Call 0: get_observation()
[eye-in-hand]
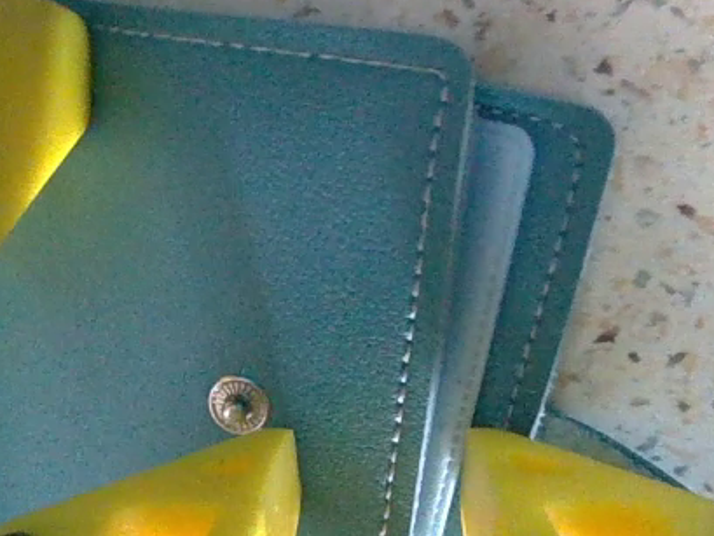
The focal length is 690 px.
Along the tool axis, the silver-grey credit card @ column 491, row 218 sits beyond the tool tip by 5 mm.
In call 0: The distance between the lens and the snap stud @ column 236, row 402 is 93 mm.
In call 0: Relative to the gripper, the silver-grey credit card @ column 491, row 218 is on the right.
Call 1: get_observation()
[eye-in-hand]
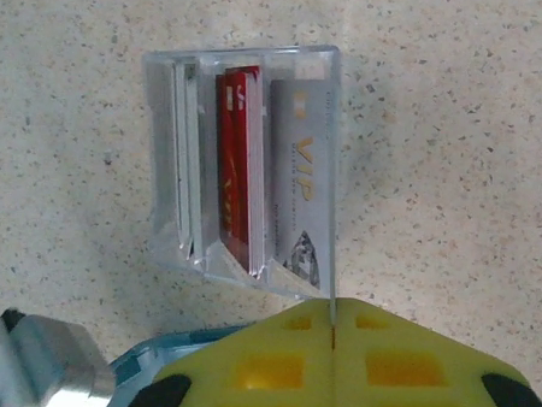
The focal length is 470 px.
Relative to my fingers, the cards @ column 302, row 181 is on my left.
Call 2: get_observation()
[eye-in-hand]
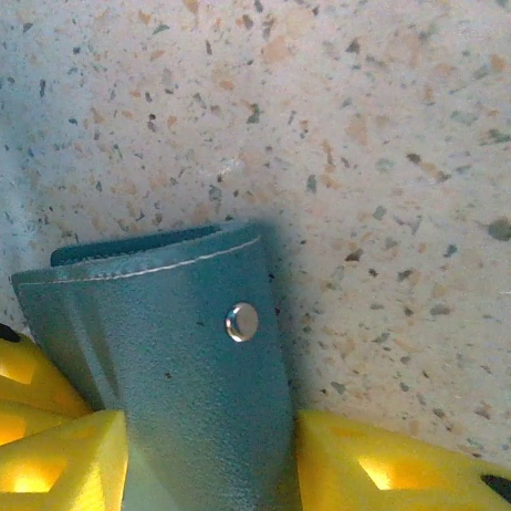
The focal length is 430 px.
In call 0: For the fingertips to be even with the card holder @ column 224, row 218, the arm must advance 10 mm.
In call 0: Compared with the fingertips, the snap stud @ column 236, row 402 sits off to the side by 19 mm to the left.
